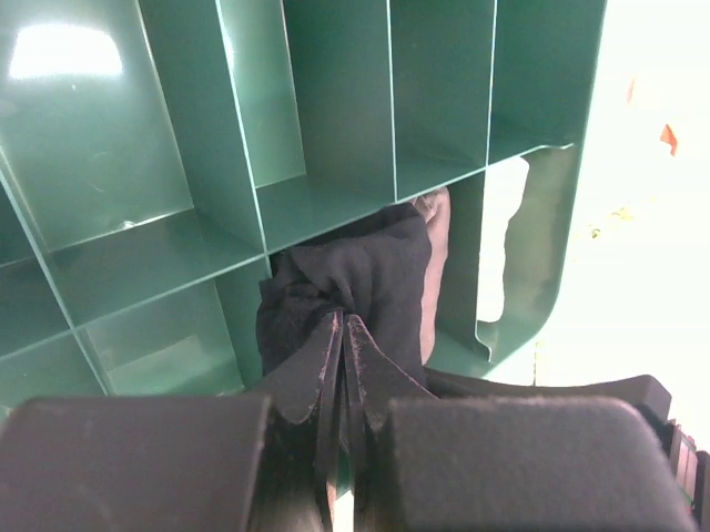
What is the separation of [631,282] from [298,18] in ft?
1.850

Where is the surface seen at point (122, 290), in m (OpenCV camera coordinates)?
(-0.073, 0.007, 0.142)

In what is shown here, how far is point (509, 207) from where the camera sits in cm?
24.4

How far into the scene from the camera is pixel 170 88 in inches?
6.49

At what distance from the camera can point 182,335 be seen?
0.213m

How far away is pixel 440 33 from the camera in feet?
0.646

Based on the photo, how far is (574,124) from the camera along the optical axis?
224mm

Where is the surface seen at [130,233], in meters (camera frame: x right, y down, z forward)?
(-0.089, -0.015, 0.178)

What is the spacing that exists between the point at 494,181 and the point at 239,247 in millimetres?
139

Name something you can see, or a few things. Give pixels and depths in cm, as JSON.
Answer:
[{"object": "green tray", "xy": [333, 111], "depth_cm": 18.8}]

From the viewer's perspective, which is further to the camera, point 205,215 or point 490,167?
point 490,167

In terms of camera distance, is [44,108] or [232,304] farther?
[232,304]

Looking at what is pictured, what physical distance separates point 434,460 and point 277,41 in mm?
199

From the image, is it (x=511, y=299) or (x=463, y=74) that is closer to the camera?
(x=463, y=74)

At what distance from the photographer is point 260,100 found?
196 mm

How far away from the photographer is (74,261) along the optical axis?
0.160 meters

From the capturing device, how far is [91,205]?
16.9 centimetres

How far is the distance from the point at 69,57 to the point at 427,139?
0.524 feet
